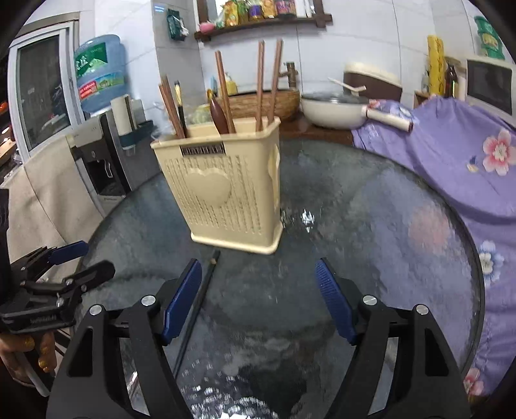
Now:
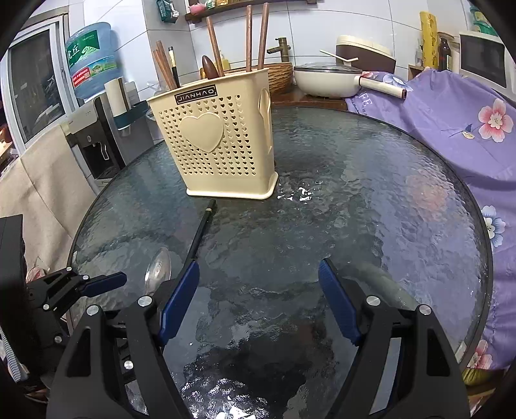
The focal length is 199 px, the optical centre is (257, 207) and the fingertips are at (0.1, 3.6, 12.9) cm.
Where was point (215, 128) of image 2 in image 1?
[222, 186]
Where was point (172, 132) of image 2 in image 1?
[177, 182]
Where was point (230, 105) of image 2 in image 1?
[238, 165]
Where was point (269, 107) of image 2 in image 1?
[278, 160]
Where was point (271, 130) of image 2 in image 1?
[278, 182]
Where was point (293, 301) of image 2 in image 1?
[293, 341]
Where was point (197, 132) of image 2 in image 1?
[203, 188]
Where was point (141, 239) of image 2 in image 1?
[145, 275]
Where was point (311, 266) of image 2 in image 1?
[311, 311]
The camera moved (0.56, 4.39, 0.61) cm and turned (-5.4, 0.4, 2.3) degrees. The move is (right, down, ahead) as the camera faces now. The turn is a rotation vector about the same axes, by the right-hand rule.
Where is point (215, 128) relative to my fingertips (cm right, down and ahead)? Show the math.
Same point in image 1: (222, 186)
Lens distortion: too large to triangulate
Depth ≈ 19.9 cm
Right of the camera ≈ -4.6 cm
Down from the camera ≈ -8.5 cm
From the fingertips = (right, down, depth) − fingertips = (-4.6, -8.5, 19.9) − (0.1, 3.6, 12.9) = (-4.7, -12.1, 7.0) cm
Between the fingers? no
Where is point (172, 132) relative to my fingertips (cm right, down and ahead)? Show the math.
Same point in image 1: (177, 182)
Lens distortion: too large to triangulate
Depth ≈ 21.6 cm
Right of the camera ≈ -10.5 cm
Down from the camera ≈ -9.3 cm
From the fingertips = (right, down, depth) − fingertips = (-10.5, -9.3, 21.6) − (0.1, 3.6, 12.9) = (-10.6, -12.9, 8.7) cm
Between the fingers? no
